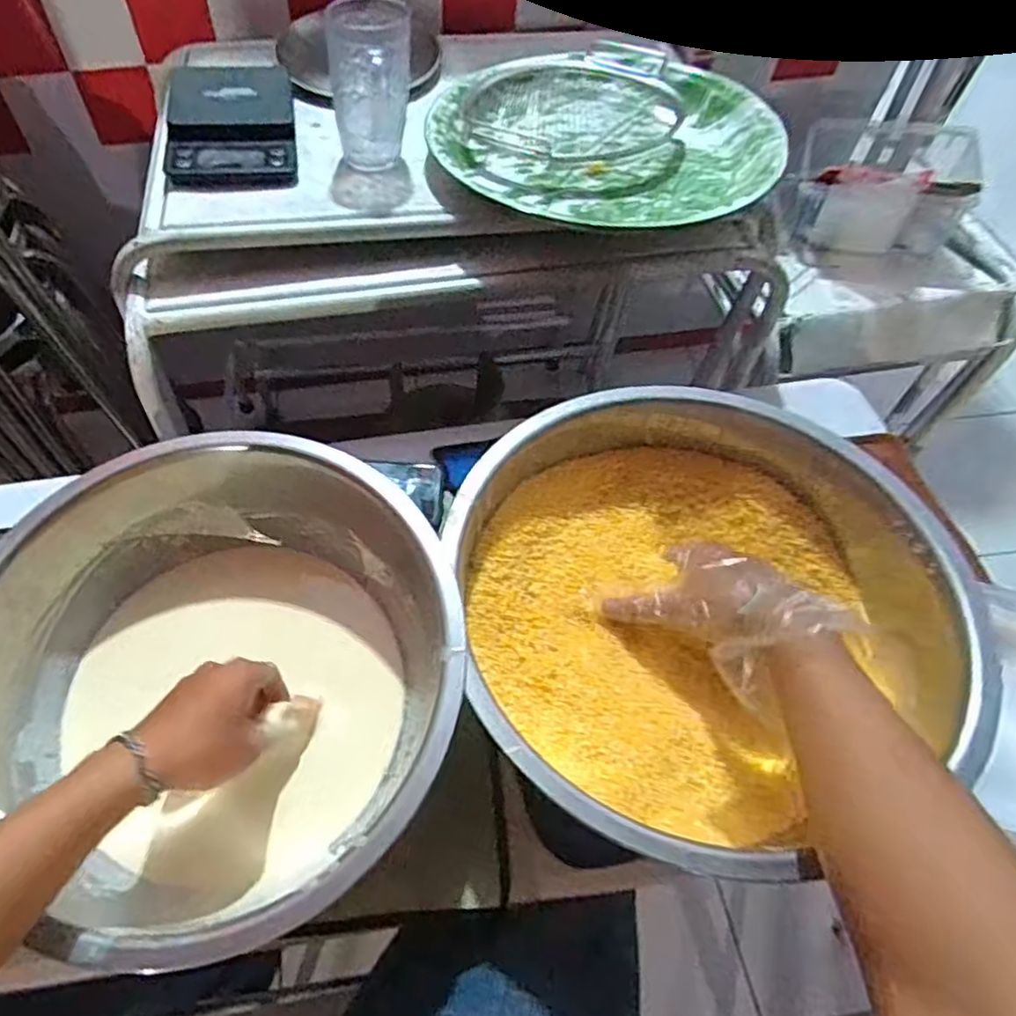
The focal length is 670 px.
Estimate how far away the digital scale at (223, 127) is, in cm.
68.7
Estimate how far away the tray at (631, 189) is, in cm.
68.5
